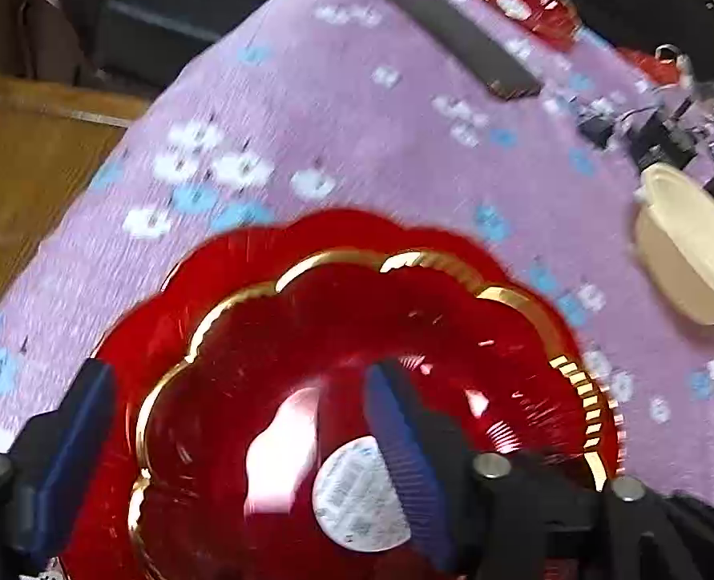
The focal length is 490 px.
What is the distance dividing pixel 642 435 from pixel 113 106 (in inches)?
27.12

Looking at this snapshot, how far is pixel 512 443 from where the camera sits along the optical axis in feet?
0.62

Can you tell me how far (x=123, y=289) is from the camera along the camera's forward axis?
0.583 ft

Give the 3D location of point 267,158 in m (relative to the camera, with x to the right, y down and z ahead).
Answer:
(-0.043, -0.065, 0.234)

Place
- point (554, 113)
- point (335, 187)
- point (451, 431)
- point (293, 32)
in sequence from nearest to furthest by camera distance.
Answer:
point (451, 431)
point (335, 187)
point (293, 32)
point (554, 113)

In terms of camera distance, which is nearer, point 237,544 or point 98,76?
point 237,544

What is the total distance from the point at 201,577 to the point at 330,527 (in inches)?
2.07

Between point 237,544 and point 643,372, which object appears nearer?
point 237,544

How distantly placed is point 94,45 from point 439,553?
47.08 inches

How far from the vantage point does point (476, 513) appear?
7.7 centimetres

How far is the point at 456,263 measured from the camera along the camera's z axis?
19.5cm

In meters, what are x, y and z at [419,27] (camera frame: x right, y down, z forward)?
(0.065, -0.226, 0.390)

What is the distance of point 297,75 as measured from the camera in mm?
281

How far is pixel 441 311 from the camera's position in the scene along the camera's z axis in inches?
7.67

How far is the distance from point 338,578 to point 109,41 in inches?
44.09

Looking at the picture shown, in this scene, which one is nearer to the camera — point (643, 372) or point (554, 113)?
point (643, 372)

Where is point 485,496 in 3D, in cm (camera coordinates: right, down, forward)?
(2.4, 3.5, 7.8)

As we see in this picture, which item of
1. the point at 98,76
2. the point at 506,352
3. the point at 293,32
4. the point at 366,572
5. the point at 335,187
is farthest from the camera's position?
the point at 98,76

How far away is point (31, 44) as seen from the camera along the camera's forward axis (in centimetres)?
94.9

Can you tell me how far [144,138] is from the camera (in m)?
0.22

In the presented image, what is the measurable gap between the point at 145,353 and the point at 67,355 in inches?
1.76

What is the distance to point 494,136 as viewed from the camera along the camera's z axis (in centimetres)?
33.5

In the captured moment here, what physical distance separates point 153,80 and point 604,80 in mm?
912
